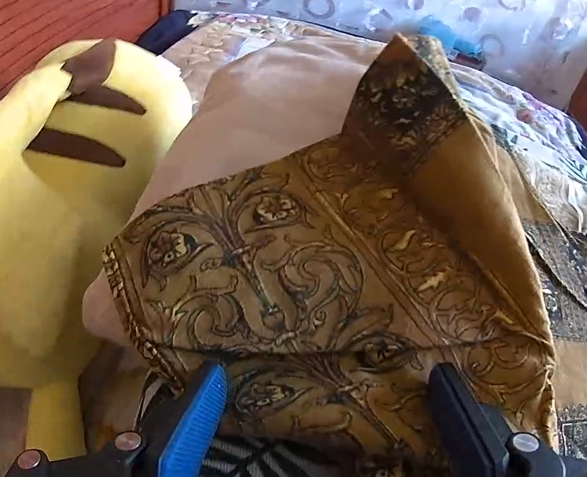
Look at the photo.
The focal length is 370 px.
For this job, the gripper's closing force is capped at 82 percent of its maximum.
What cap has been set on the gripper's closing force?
82 percent of its maximum

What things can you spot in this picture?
There is a patterned brown-gold cloth, a yellow plush item with brown stripes, a pinkish-beige cushion-like item, other patterned fabrics and the gripper's two fingers.

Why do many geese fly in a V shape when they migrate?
Flying in a V lets each bird save energy by using the lift from the air pushed up by the bird ahead.

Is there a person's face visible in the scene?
No, there isn't.

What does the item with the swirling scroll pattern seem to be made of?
Woven fabric

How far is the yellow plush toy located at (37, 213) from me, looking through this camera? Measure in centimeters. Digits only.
21.9

